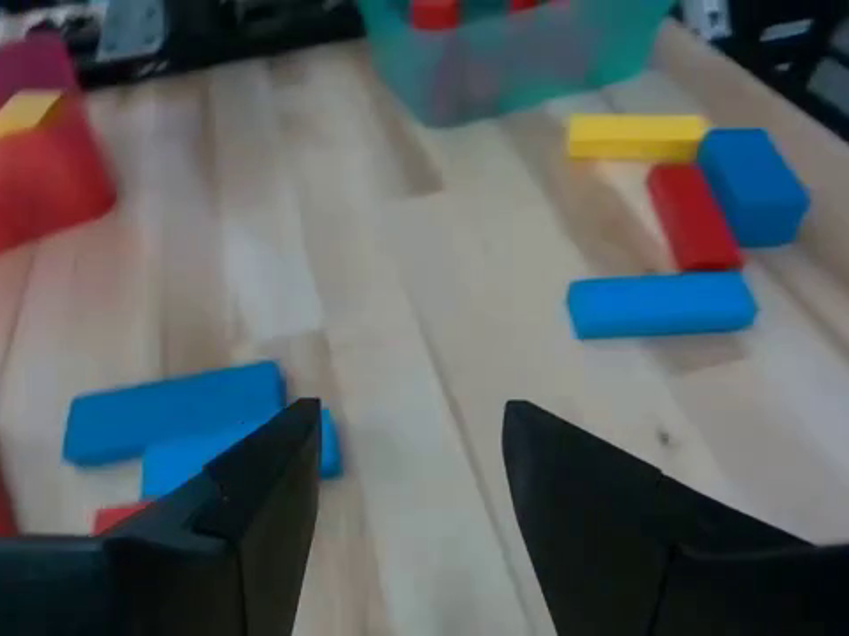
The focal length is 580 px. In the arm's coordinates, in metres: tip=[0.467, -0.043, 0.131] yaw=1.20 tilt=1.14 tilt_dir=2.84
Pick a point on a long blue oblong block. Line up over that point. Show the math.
Long blue oblong block: pixel (662, 302)
Spot straight below the gripper: (444, 624)
Error right in the image ~ 0.107 m
Error up in the image ~ 0.119 m
Image right, in the arm's axes = (cos(yaw), sin(yaw)) = (cos(1.20), sin(1.20)) = (0.362, 0.932)
Image up, in the arm's axes = (-sin(yaw), cos(yaw)) = (-0.932, 0.362)
Move = error right * image right + error up * image up = 0.107 * (0.362, 0.932) + 0.119 * (-0.932, 0.362) = (-0.072, 0.143) m
Goal = tip + move = (0.467, -0.043) + (-0.072, 0.143) = (0.395, 0.100) m
Distance to move = sqrt((-0.072)**2 + 0.143**2) = 0.160 m
Lined up to begin with (within 0.02 m)? 0.160 >= 0.02, so no
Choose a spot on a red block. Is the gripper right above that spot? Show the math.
Red block: pixel (704, 248)
Spot straight below the gripper: (444, 624)
Error right in the image ~ 0.137 m
Error up in the image ~ 0.150 m
Image right, in the arm's axes = (cos(yaw), sin(yaw)) = (cos(1.20), sin(1.20)) = (0.362, 0.932)
Image up, in the arm's axes = (-sin(yaw), cos(yaw)) = (-0.932, 0.362)
Move = error right * image right + error up * image up = 0.137 * (0.362, 0.932) + 0.150 * (-0.932, 0.362) = (-0.090, 0.182) m
Goal = tip + move = (0.467, -0.043) + (-0.090, 0.182) = (0.377, 0.139) m
Distance to move = sqrt((-0.090)**2 + 0.182**2) = 0.203 m
Lined up (within 0.02 m)? 0.203 >= 0.02, so no
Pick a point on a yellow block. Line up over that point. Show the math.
Yellow block: pixel (650, 138)
Spot straight below the gripper: (444, 624)
Error right in the image ~ 0.141 m
Error up in the image ~ 0.241 m
Image right, in the arm's axes = (cos(yaw), sin(yaw)) = (cos(1.20), sin(1.20)) = (0.362, 0.932)
Image up, in the arm's axes = (-sin(yaw), cos(yaw)) = (-0.932, 0.362)
Move = error right * image right + error up * image up = 0.141 * (0.362, 0.932) + 0.241 * (-0.932, 0.362) = (-0.174, 0.219) m
Goal = tip + move = (0.467, -0.043) + (-0.174, 0.219) = (0.293, 0.176) m
Distance to move = sqrt((-0.174)**2 + 0.219**2) = 0.280 m
Lined up to begin with (within 0.02 m)? 0.280 >= 0.02, so no
